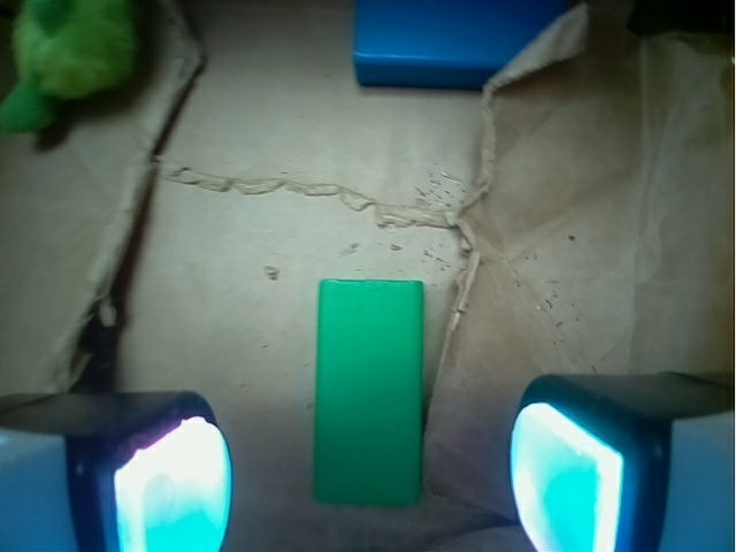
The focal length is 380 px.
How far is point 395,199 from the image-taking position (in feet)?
0.376

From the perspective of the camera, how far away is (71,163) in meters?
0.123

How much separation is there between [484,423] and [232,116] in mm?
120

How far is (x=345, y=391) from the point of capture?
102 millimetres

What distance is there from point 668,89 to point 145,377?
180mm

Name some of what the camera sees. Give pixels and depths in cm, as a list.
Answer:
- green block (369, 390): 10.2 cm

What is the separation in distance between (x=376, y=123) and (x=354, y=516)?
0.116 m

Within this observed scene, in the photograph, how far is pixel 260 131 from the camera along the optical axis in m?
0.119

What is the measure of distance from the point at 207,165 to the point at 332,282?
0.188 feet

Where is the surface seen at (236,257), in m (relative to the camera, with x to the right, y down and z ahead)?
(-0.035, -0.007, 0.116)

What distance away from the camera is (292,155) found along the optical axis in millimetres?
118

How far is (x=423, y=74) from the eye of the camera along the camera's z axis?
0.110 metres

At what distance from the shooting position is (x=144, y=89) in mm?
123

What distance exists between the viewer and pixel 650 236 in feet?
0.342

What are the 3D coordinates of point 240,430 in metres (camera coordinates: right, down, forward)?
(-0.032, 0.044, 0.109)
